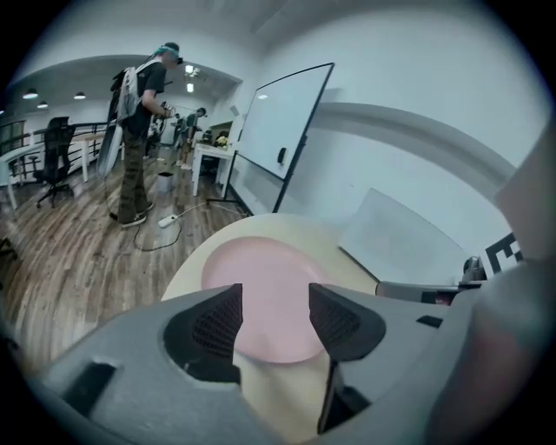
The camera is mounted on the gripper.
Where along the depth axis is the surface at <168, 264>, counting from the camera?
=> around 85 centimetres
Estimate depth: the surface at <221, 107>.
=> around 282 centimetres
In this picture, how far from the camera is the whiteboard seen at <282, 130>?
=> around 88 centimetres
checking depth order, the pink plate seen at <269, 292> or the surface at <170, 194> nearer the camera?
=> the pink plate seen at <269, 292>
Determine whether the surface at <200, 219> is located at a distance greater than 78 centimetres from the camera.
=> yep
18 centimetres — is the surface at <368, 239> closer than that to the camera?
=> nope
